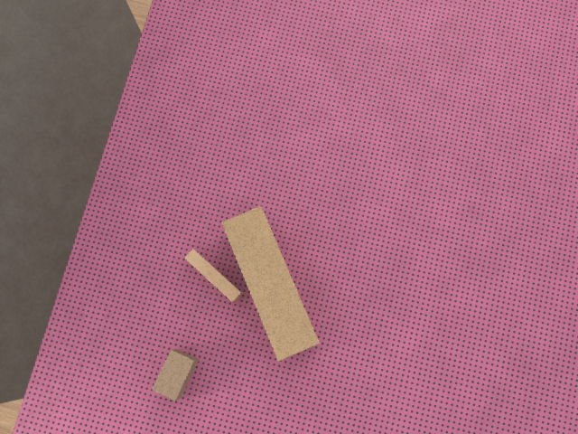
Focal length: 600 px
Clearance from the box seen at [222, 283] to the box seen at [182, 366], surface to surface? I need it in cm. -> 11.1cm
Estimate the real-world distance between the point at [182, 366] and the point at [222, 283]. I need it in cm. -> 14.9cm
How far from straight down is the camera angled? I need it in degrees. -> 11°
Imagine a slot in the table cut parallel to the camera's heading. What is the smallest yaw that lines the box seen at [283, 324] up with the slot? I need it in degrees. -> 24°
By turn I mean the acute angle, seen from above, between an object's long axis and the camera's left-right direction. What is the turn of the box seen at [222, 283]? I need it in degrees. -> 42°
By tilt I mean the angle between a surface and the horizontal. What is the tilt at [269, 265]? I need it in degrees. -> 0°
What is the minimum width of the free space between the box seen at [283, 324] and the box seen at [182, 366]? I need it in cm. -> 12.5cm
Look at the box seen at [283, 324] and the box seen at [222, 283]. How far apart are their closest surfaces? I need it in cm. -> 1.4cm
